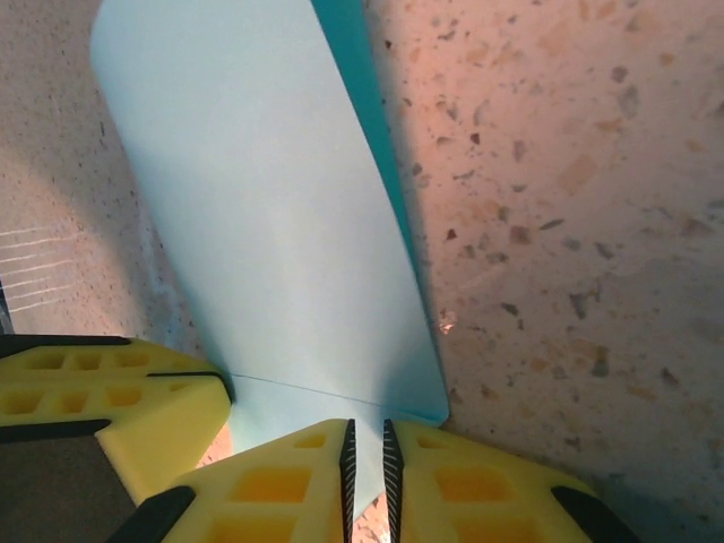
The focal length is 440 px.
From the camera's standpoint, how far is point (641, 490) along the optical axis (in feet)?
0.20

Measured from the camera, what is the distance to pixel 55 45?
0.596ft

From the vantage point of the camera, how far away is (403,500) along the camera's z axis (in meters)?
0.06

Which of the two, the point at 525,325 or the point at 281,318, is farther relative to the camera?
the point at 281,318

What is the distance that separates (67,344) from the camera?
0.465 feet

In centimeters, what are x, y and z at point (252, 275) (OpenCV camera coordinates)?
(-2.9, 0.0, 11.6)

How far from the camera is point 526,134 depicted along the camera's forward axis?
0.199 ft

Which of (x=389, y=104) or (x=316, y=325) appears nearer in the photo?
(x=389, y=104)

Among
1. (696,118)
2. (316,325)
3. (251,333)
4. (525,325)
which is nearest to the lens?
(696,118)

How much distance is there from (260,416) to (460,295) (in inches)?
3.39

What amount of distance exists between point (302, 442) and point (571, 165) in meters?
0.06

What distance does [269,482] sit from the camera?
69 millimetres

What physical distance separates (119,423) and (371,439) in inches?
2.53

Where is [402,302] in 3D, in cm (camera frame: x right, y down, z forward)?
(0.7, 0.5, 8.3)

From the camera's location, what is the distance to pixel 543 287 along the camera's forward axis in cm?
6.4

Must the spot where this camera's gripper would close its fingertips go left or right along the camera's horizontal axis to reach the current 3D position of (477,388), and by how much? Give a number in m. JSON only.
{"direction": "right", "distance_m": 0.018}

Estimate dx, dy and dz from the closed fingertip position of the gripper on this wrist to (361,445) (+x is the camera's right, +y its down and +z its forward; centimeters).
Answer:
(-0.2, 0.5, 1.1)

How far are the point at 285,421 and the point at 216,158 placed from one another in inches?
2.90

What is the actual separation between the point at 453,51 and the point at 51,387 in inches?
5.14

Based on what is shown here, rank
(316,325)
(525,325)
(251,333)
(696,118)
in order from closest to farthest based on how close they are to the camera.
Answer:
(696,118), (525,325), (316,325), (251,333)

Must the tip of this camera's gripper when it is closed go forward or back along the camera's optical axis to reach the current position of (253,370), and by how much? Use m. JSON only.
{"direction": "forward", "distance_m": 0.037}

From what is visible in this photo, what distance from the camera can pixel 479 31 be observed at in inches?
2.42

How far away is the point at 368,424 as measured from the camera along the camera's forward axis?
0.326 ft

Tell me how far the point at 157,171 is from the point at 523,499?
0.14 metres

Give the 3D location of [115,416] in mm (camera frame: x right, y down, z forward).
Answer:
(-64, 36, 113)

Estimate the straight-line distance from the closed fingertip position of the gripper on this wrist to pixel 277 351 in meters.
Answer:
0.04

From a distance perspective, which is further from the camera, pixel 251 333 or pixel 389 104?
pixel 251 333
